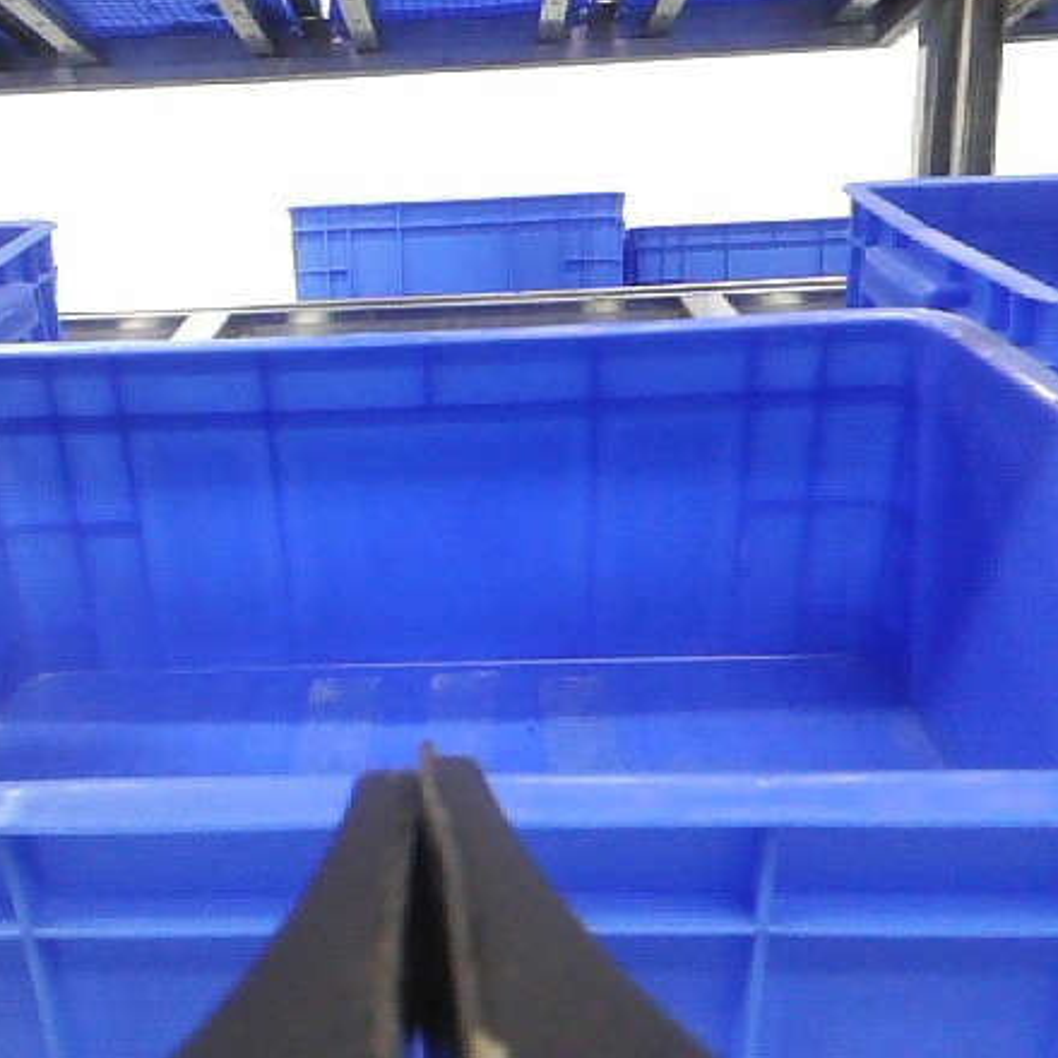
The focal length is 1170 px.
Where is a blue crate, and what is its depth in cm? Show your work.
Location: (496, 244)
Endpoints: (293, 254), (622, 239)
Size in the image = √((622 - 293)² + (254 - 239)²) = 329 px
Physical size ≈ 40.3 cm
Depth = focal length × physical size / size in the image = 1170 × 40.3 / 329 = 143.3 cm
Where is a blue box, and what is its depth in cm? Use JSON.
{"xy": [744, 251], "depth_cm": 168.0}
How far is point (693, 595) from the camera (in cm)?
52.2
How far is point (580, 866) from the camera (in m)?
0.21
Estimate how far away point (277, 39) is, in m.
1.95
